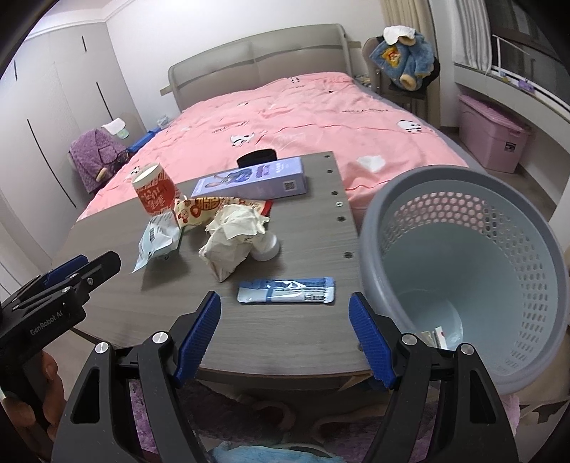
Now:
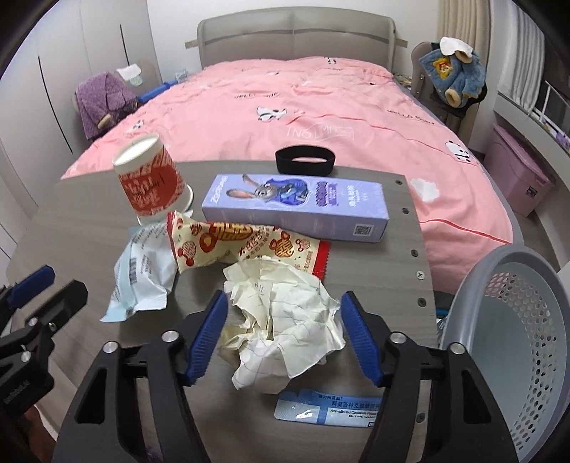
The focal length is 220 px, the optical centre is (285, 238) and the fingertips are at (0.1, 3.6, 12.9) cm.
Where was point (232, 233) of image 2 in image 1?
[208, 203]
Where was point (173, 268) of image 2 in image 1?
[177, 232]
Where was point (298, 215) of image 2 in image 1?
[246, 186]
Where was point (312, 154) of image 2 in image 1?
[261, 155]
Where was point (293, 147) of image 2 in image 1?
[248, 154]
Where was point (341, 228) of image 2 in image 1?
[275, 188]
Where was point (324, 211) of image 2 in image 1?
[260, 179]
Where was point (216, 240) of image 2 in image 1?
[200, 210]
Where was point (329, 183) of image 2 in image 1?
[265, 165]
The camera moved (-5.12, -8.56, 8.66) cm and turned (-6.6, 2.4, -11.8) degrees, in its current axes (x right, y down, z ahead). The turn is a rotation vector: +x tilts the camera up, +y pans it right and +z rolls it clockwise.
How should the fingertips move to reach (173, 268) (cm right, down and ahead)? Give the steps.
Match in image 1: (177, 232)
Lens distortion: noticeable, but triangulation still works here
Corrected for the turn = (177, 232) rotated by (6.6, -2.4, 11.8) degrees = (170, 182)
Disparity in y = 182 - 268 = -86 px
Pixels from centre = 182 - 238 = -56 px
Depth = (focal length * move down - pixels from centre * move ahead) / disparity = (220 * (-8.56) - (-56) * 8.66) / (-86) = (-1883.2 - (-484.96)) / (-86) = -1398.24 / (-86) = 16.3 cm
Right of the camera ~ -9.2 cm
Down from the camera ~ 2.5 cm
Offset = (right, down, depth) - fingertips = (-9.2, 2.5, 16.3) - (0.1, 3.6, 12.9) = (-9.3, -1.1, 3.4) cm
Between the fingers? no
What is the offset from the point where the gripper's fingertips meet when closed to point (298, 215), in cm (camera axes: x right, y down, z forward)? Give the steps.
Match in image 1: (246, 186)
Lens distortion: small
Corrected for the turn = (246, 186) rotated by (6.6, -2.4, 11.8) degrees = (250, 150)
Disparity in y = 150 - 215 = -65 px
Pixels from centre = 150 - 238 = -88 px
Depth = (focal length * move down - pixels from centre * move ahead) / disparity = (220 * (-8.56) - (-88) * 8.66) / (-65) = (-1883.2 - (-762.08)) / (-65) = -1121.12 / (-65) = 17.2 cm
Right of the camera = (x - centre x) * depth / focal length = (298 - 285) * 17.2 / 220 = 1.0 cm
Down from the camera = (y - centre y) * depth / focal length = (215 - 238) * 17.2 / 220 = -1.8 cm
Offset = (right, down, depth) - fingertips = (1.0, -1.8, 17.2) - (0.1, 3.6, 12.9) = (0.9, -5.4, 4.3) cm
Between the fingers? no
